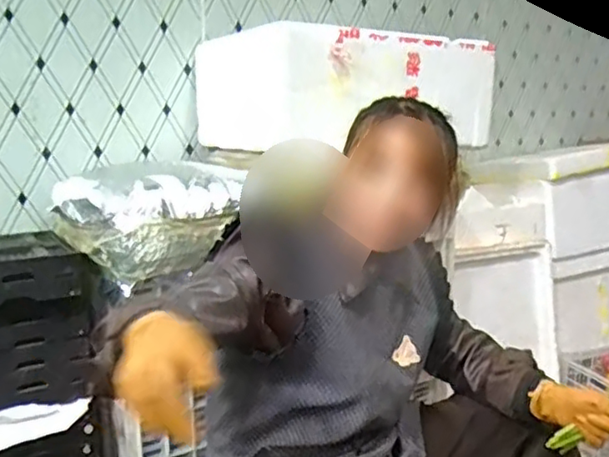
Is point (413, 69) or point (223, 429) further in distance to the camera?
point (413, 69)

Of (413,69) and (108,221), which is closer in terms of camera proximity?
(108,221)

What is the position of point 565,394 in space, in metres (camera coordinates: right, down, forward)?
(0.381, 0.243, 0.926)

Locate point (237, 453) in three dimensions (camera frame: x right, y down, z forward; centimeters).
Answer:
(-9.7, 32.6, 91.9)

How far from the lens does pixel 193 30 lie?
1745 mm

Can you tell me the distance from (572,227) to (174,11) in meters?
1.35

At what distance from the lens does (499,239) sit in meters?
1.82

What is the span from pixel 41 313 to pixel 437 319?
68.7cm

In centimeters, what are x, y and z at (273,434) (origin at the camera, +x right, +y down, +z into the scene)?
(-4.5, 29.8, 92.0)

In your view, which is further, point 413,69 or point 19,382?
point 413,69

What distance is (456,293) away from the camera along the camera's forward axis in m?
1.71

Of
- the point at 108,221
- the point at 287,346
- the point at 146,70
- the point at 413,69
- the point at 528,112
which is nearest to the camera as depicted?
the point at 287,346

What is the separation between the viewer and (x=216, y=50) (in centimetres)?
174.7

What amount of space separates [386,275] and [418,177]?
181 millimetres

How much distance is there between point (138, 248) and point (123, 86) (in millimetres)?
700

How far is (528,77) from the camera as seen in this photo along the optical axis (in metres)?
2.38

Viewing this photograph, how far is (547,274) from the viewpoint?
1.84 metres

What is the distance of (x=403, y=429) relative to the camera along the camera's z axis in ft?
3.57

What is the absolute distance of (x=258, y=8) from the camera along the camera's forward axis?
1849 millimetres

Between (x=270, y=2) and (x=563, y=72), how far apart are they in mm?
1272

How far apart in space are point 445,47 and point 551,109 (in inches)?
46.91

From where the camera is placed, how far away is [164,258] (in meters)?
1.14

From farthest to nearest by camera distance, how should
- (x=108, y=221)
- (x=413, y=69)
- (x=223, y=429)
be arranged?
(x=413, y=69) → (x=108, y=221) → (x=223, y=429)
